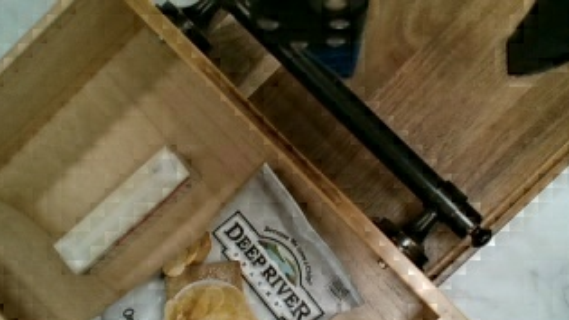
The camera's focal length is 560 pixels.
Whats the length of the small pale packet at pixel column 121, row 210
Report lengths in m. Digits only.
0.120
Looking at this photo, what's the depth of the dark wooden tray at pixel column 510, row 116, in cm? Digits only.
45.3
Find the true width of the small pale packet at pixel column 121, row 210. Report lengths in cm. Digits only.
3.0
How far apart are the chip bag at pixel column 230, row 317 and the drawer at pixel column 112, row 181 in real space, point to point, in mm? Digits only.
160
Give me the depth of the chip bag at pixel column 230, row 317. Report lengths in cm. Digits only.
40.8
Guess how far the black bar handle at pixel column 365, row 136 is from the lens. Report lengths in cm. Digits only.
39.2
